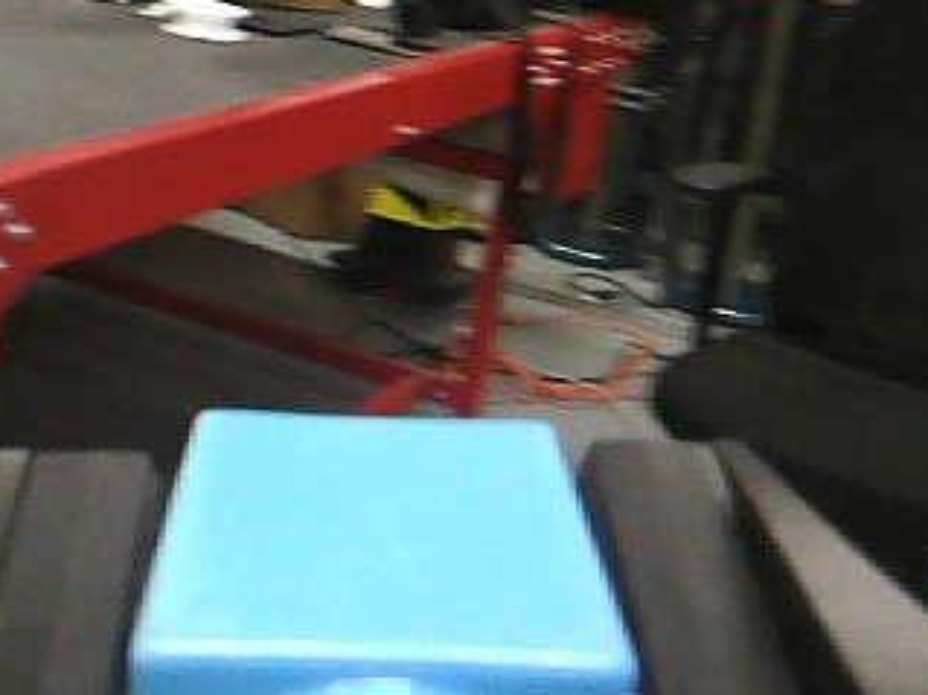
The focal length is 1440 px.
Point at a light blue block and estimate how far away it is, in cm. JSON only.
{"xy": [394, 580], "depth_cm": 8.9}
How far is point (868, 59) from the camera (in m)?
2.344
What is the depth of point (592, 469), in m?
0.109
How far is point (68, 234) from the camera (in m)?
1.175
